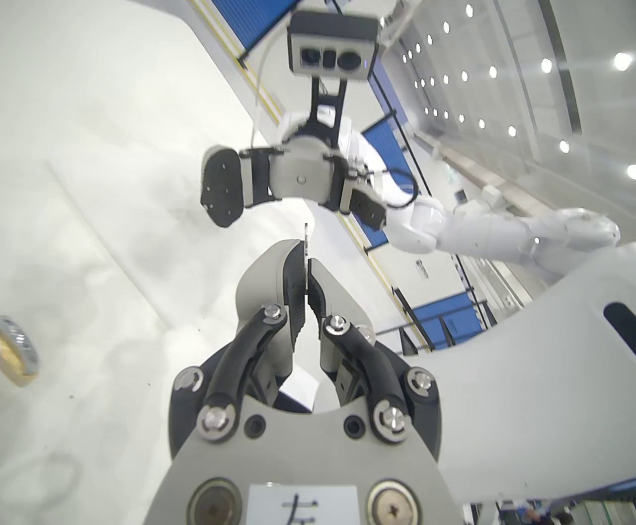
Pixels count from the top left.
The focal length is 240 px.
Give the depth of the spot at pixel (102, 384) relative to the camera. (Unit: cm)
The spot at pixel (102, 384) sits about 18cm away.

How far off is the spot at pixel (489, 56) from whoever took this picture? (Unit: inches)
It's about 131in away.

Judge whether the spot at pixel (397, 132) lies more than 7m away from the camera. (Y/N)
N

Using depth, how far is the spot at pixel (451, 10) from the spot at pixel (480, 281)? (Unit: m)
~4.66m

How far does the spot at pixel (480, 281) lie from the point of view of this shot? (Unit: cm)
About 443cm from the camera.

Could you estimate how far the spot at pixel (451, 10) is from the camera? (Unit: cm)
Close to 346cm.

